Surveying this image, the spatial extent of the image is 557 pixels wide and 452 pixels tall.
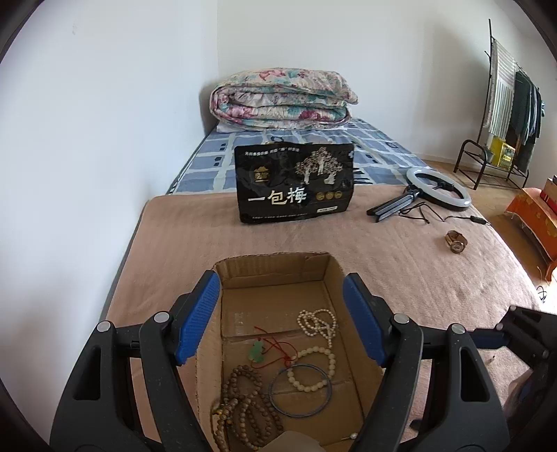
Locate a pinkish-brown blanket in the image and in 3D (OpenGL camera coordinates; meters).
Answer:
(209,236), at (-0.132, -0.033, -0.389)

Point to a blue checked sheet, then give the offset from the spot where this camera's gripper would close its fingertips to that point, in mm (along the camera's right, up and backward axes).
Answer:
(209,163), offset (-241, 226, -562)

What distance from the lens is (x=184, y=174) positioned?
63.9 centimetres

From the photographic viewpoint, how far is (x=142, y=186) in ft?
1.412

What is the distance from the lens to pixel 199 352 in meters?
0.173

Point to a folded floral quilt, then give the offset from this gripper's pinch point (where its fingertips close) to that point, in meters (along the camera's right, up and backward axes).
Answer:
[282,101], offset (0.013, 0.601, -0.788)

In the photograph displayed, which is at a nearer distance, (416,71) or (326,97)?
(326,97)

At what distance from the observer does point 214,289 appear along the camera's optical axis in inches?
4.17

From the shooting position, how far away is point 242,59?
1107mm

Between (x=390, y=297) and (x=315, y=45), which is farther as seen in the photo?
(x=315, y=45)

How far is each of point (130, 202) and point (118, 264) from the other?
0.136 m

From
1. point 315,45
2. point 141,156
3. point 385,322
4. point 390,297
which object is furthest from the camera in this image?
point 315,45

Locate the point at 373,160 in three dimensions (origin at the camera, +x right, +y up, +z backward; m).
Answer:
(0.356, 0.227, -0.742)

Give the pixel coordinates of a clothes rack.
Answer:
[512,104]

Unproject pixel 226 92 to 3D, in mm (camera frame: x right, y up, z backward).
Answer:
(-244, 578, -834)

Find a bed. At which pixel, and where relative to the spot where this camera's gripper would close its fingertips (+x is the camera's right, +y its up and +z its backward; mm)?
(313, 243), offset (61, -9, -251)

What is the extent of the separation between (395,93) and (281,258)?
171.8 centimetres

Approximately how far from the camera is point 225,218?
0.430 meters

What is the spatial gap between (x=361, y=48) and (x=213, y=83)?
106.3cm

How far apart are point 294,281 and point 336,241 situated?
0.127m

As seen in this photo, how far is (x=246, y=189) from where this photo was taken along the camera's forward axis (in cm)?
37.4

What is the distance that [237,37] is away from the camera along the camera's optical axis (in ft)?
3.286
